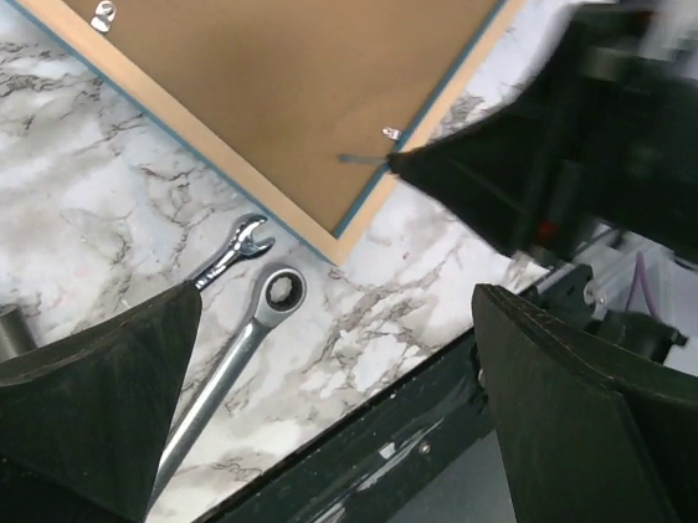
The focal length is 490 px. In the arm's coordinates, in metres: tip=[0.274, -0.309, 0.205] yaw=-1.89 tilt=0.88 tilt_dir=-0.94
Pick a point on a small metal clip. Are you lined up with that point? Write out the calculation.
Small metal clip: at (106, 9)
Going straight down, the gripper lands at: (174, 217)
Offset right in the image ≈ -0.029 m
Offset up in the image ≈ 0.116 m
Image right, in the arm's axes = (cos(yaw), sin(yaw)) = (cos(-1.89), sin(-1.89)) = (-0.314, -0.949)
Image up, in the arm's axes = (-sin(yaw), cos(yaw)) = (0.949, -0.314)
Move = offset right * image right + offset up * image up = -0.029 * (-0.314, -0.949) + 0.116 * (0.949, -0.314) = (0.119, -0.009) m
Target = tip + move = (0.274, -0.309) + (0.119, -0.009) = (0.393, -0.318) m
Distance to move = sqrt(0.119^2 + (-0.009)^2) = 0.119 m
Lined up (within 0.02 m)? 0.119 >= 0.02, so no
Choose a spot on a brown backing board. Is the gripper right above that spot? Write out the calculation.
Brown backing board: at (297, 42)
Going straight down, the gripper lands at: (174, 217)
Offset right in the image ≈ 0.083 m
Offset up in the image ≈ 0.110 m
Image right, in the arm's axes = (cos(yaw), sin(yaw)) = (cos(-1.89), sin(-1.89)) = (-0.314, -0.949)
Image up, in the arm's axes = (-sin(yaw), cos(yaw)) = (0.949, -0.314)
Move = offset right * image right + offset up * image up = 0.083 * (-0.314, -0.949) + 0.110 * (0.949, -0.314) = (0.078, -0.113) m
Target = tip + move = (0.274, -0.309) + (0.078, -0.113) = (0.352, -0.422) m
Distance to move = sqrt(0.078^2 + (-0.113)^2) = 0.137 m
Lined up (within 0.02 m)? 0.137 >= 0.02, so no
